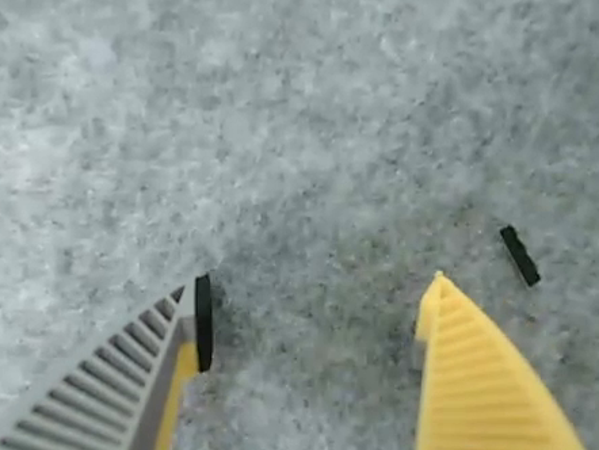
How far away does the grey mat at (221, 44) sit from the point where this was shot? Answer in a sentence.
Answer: The z-distance from the camera to the grey mat at (221, 44) is 4.4 in.
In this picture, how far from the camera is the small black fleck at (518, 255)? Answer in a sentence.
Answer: The small black fleck at (518, 255) appears at a camera distance of 4.9 in.
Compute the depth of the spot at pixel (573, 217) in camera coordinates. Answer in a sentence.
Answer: The scene depth at the spot at pixel (573, 217) is 5.0 in.
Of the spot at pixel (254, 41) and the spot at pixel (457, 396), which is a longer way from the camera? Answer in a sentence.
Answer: Out of the spot at pixel (254, 41) and the spot at pixel (457, 396), the one further from the camera is the spot at pixel (254, 41).
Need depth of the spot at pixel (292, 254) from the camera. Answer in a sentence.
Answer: The spot at pixel (292, 254) appears at a camera distance of 4.8 in.
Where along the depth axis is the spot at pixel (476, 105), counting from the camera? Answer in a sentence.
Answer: From the lens, the spot at pixel (476, 105) is about 4.7 in away.
